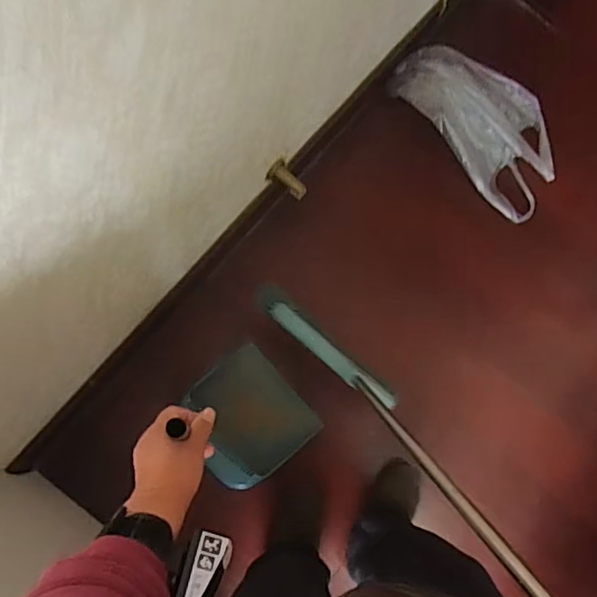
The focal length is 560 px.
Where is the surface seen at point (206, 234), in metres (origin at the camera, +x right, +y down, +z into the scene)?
(-0.168, -0.116, 1.069)

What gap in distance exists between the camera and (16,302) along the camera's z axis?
0.651 metres

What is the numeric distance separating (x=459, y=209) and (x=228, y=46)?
0.735m

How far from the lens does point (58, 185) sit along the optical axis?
0.571m

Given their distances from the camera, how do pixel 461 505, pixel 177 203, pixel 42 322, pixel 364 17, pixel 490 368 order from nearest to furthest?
1. pixel 461 505
2. pixel 42 322
3. pixel 177 203
4. pixel 364 17
5. pixel 490 368

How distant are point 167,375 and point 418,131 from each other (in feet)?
2.438

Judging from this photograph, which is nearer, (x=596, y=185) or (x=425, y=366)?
(x=425, y=366)

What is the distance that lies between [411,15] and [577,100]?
53.8 cm

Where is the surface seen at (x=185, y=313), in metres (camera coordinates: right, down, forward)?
(-0.225, 0.034, 1.156)

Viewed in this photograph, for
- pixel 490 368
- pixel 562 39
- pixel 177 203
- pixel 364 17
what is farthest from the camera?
pixel 562 39

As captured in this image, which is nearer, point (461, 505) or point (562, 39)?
point (461, 505)

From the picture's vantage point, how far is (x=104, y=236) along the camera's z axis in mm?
725

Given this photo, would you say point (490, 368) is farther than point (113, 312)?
Yes

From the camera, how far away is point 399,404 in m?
1.231

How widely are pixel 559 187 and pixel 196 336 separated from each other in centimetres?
88.0

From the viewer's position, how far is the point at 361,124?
1.231 m

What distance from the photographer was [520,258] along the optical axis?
1.240 m

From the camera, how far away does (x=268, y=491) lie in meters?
1.120

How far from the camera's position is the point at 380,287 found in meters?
1.260

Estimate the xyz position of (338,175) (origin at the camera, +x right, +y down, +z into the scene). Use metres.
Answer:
(0.089, -0.265, 1.234)

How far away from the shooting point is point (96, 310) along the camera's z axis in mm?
862

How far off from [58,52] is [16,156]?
9.6 cm

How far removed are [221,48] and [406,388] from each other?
82.4 cm
